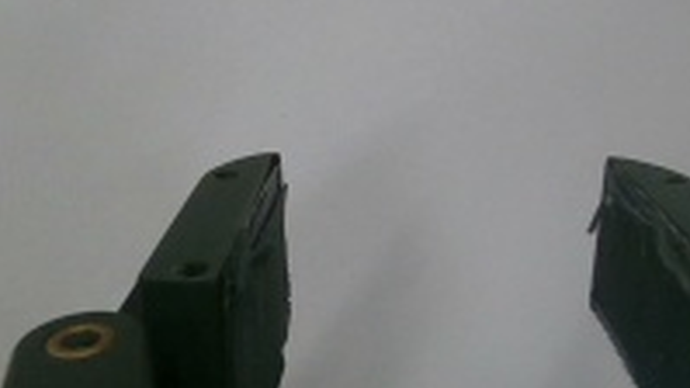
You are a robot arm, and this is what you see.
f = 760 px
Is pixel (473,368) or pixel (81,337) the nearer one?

pixel (81,337)

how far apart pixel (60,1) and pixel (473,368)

~4.8 inches

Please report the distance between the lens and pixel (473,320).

~6.2 inches

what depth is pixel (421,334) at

~6.2 inches

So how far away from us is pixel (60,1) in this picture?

~6.8 inches

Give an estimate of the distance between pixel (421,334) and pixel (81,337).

~3.5 inches

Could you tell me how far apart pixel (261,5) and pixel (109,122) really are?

~1.8 inches

